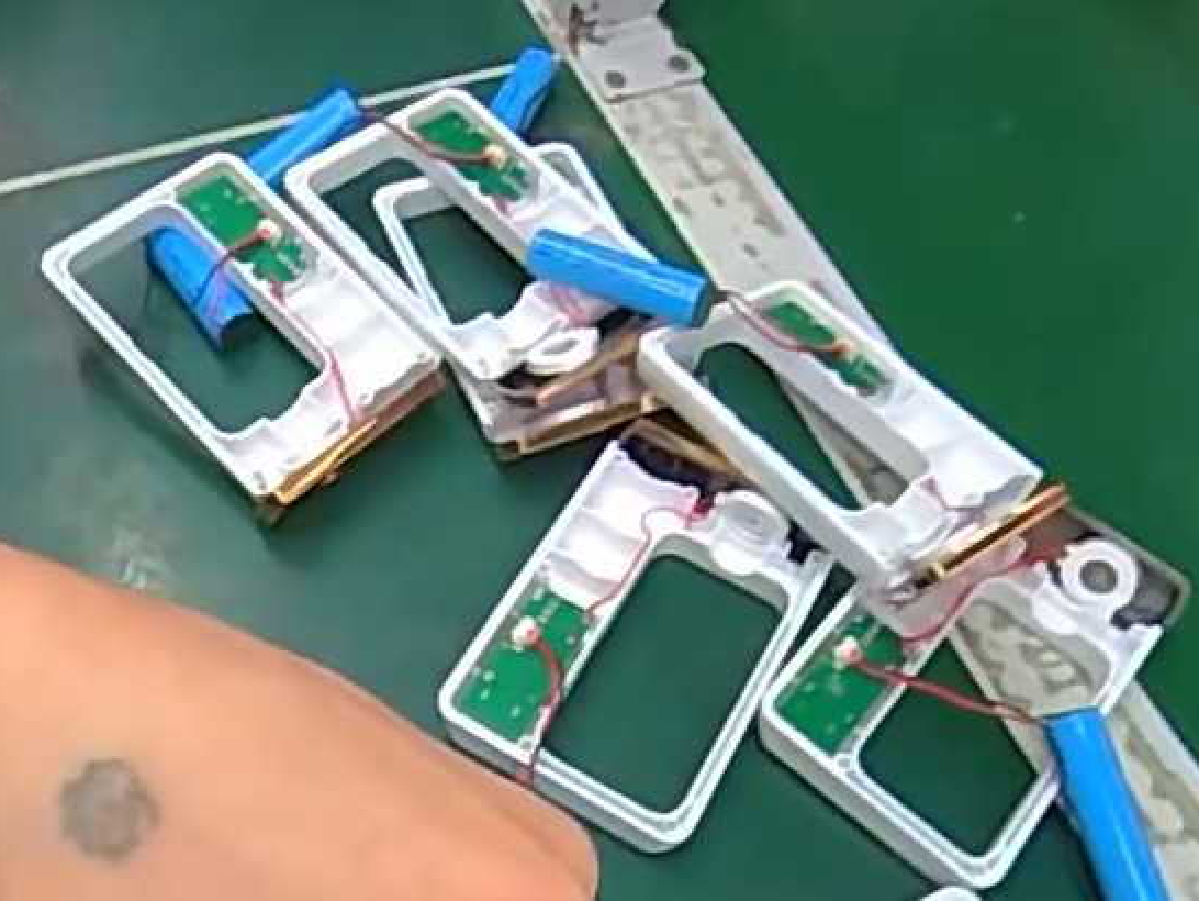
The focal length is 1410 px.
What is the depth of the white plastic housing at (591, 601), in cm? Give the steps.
Endpoints: (754, 490), (570, 811)
Actual span ≈ 9.3 cm
Apparent span = √((754 − 570)² + (811 − 490)²) = 370 px
Depth = focal length × actual span / apparent span = 1410 × 9.3 / 370 = 35.4 cm
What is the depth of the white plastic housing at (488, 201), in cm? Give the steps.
Endpoints: (354, 133), (595, 351)
Actual span ≈ 9.7 cm
Apparent span = √((595 − 354)² + (351 − 133)²) = 325 px
Depth = focal length × actual span / apparent span = 1410 × 9.7 / 325 = 42.1 cm
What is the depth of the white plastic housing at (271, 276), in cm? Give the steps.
Endpoints: (124, 203), (362, 449)
Actual span ≈ 9.7 cm
Apparent span = √((362 − 124)² + (449 − 203)²) = 342 px
Depth = focal length × actual span / apparent span = 1410 × 9.7 / 342 = 40.0 cm
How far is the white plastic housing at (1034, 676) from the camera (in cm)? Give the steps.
Endpoints: (1100, 537), (890, 850)
Actual span ≈ 9.6 cm
Apparent span = √((1100 − 890)² + (850 − 537)²) = 377 px
Depth = focal length × actual span / apparent span = 1410 × 9.6 / 377 = 35.9 cm
